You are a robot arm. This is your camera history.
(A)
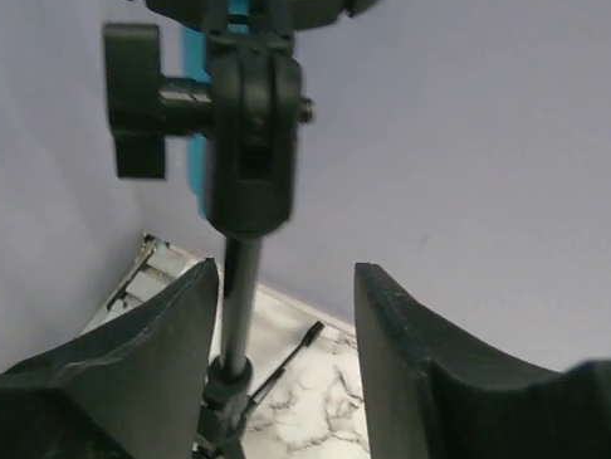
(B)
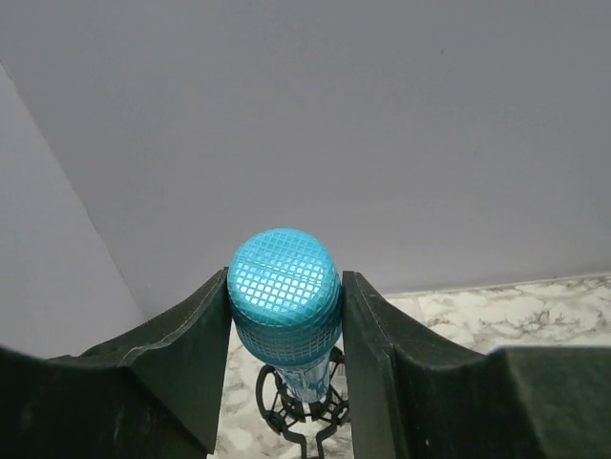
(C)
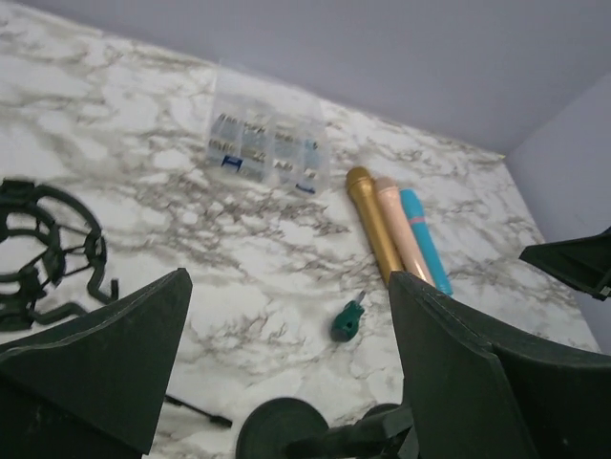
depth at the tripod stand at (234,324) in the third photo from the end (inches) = 6.5
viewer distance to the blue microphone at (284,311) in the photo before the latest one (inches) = 4.7
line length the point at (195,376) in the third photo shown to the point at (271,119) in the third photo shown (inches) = 18.0
